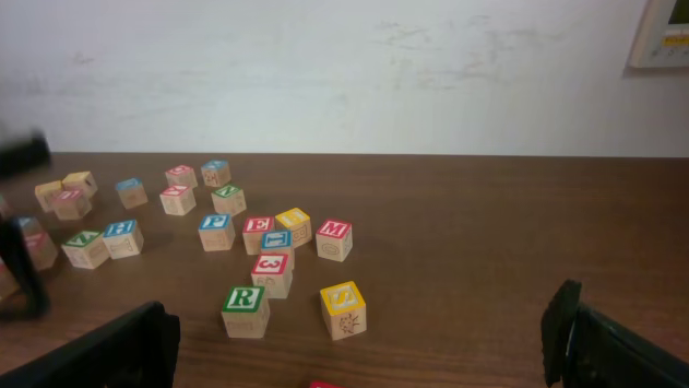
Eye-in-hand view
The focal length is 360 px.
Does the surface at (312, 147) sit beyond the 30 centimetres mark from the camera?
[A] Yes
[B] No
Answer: A
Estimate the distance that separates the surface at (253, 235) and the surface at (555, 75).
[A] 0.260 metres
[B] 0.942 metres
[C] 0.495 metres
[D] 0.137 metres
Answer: C
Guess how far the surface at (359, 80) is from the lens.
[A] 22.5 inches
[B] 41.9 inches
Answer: A
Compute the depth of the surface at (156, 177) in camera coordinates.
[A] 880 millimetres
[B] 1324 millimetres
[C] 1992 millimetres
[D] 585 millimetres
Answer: D
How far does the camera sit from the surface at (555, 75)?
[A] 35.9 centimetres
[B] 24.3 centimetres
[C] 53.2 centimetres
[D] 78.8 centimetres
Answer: C
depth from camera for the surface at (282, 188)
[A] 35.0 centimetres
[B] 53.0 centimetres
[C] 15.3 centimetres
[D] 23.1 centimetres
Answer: B
